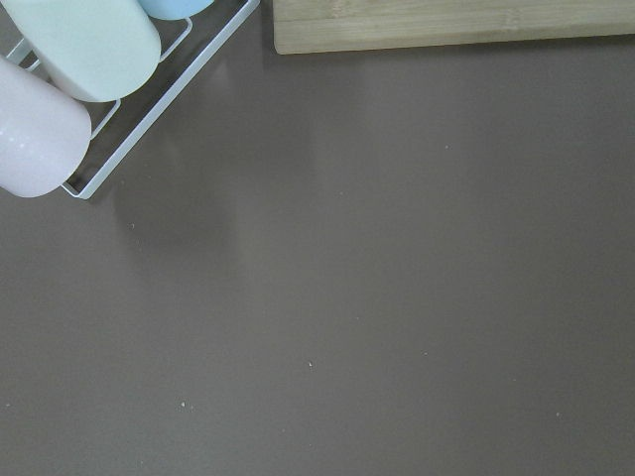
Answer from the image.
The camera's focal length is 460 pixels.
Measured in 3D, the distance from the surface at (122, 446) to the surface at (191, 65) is 318 mm.
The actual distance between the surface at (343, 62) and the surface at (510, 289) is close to 226 mm.
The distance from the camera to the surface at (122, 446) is 378 mm.
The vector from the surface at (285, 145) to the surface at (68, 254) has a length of 204 mm.
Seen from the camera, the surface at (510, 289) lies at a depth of 363 mm.
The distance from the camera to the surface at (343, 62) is 380 mm.
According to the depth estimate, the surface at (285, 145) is 380 mm from the camera.
